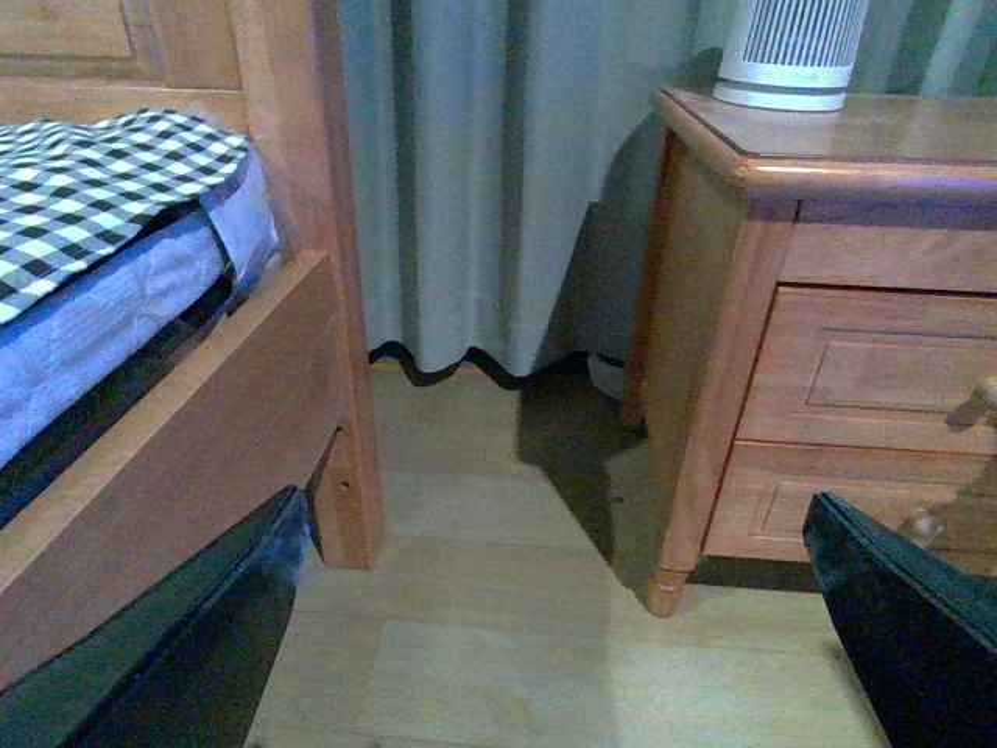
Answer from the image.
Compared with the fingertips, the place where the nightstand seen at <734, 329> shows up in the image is higher.
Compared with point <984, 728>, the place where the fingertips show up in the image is higher.
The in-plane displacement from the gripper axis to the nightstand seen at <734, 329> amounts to 6.8 in to the right and 5.2 in down.
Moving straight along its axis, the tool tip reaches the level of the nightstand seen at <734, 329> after 13.9 in.
